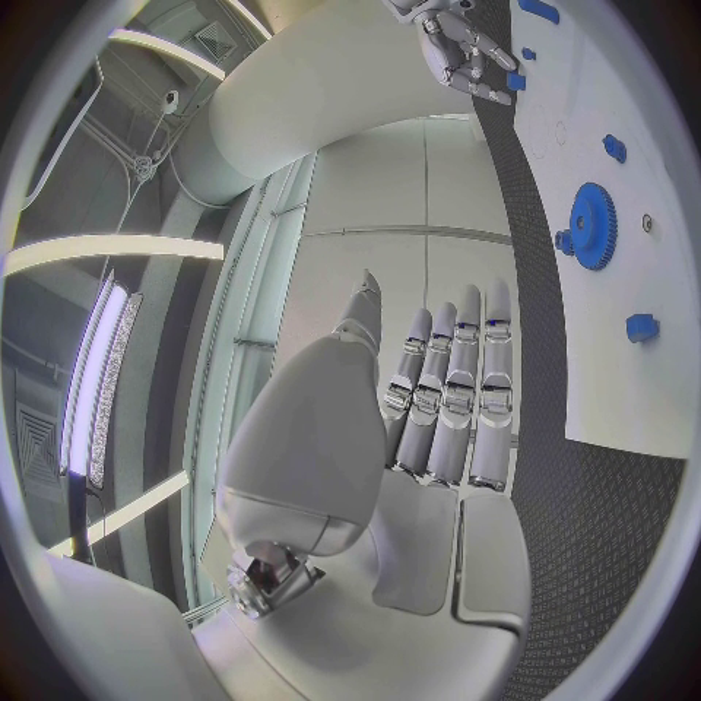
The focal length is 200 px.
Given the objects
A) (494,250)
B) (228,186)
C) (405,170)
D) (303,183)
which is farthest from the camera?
(303,183)

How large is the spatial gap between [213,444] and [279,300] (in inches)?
55.79

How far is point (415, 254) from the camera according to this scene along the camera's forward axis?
1.000m

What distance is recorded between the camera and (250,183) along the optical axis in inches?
56.04

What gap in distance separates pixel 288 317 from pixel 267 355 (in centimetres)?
83.9

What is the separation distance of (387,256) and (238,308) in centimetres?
171.8

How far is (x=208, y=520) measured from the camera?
4.938ft

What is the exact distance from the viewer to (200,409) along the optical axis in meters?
1.565

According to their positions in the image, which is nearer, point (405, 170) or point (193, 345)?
point (405, 170)

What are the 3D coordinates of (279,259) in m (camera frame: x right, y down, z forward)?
(-0.853, -0.856, 2.095)

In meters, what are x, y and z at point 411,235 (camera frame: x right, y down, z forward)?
(0.321, -0.526, 1.022)

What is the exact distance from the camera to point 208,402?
5.362 ft

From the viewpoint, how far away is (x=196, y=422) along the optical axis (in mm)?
1482

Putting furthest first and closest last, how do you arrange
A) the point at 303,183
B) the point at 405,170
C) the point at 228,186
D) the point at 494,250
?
the point at 303,183
the point at 228,186
the point at 405,170
the point at 494,250

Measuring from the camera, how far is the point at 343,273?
113.9 cm

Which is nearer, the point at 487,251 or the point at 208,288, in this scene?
the point at 487,251

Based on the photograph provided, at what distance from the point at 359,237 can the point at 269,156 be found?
0.992 metres

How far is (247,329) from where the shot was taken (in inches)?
81.95

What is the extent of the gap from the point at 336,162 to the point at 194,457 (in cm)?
250.5

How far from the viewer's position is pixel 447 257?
0.939m

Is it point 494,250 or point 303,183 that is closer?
point 494,250

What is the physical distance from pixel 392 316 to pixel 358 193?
2.456ft

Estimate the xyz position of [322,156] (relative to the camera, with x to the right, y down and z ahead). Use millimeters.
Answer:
(-272, -1330, 1369)
